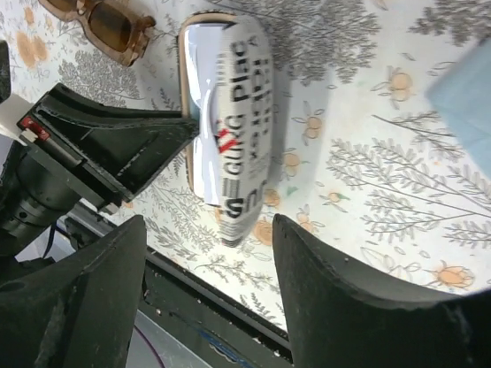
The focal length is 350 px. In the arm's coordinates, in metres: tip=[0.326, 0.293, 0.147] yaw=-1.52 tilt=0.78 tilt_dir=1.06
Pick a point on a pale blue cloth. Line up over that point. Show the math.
Pale blue cloth: pixel (460, 96)
Spot straight below the gripper: (332, 136)
Error right in the picture ≈ 0.066 m
Error up in the picture ≈ 0.038 m
Picture right, in the arm's axes = (cos(yaw), sin(yaw)) = (cos(-1.52), sin(-1.52)) = (0.051, -0.999)
Picture up, in the arm's axes = (-sin(yaw), cos(yaw)) = (0.999, 0.051)
Move = error right · picture right + error up · picture up = 0.066 · (0.051, -0.999) + 0.038 · (0.999, 0.051) = (0.041, -0.064) m
New position = tip + move = (0.326, 0.293) + (0.041, -0.064) = (0.367, 0.229) m
Length of the move = √(0.041² + (-0.064)²) = 0.076 m
Lined up to begin with (within 0.02 m)? 0.076 ≥ 0.02, so no
